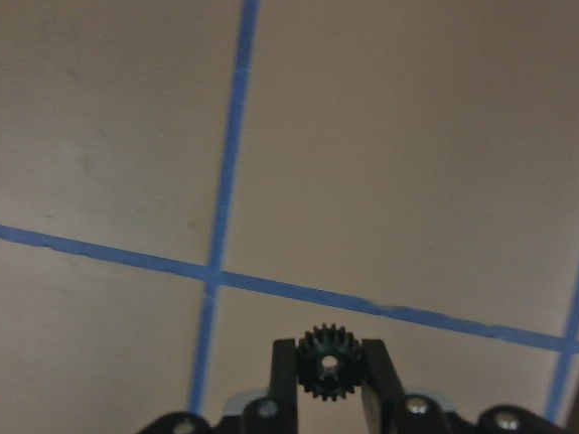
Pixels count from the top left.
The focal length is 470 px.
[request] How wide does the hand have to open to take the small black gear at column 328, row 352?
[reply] That'd be about 21mm.
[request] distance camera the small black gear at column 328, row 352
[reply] Roughly 147mm.
